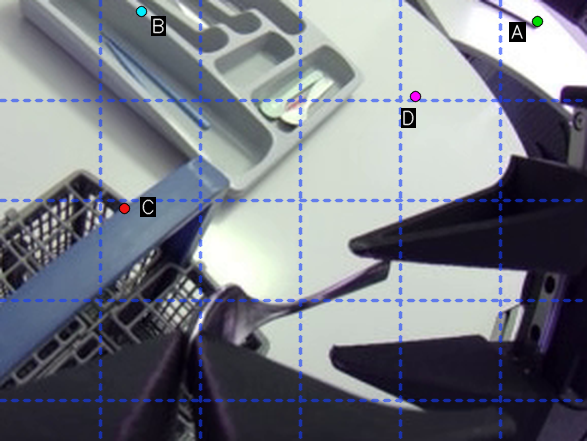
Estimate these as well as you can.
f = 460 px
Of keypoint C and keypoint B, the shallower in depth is keypoint C.
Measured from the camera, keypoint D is 26.3 inches away.
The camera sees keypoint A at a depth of 52.3 inches.
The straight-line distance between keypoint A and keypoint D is 42.0 inches.
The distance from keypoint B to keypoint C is 14.7 inches.
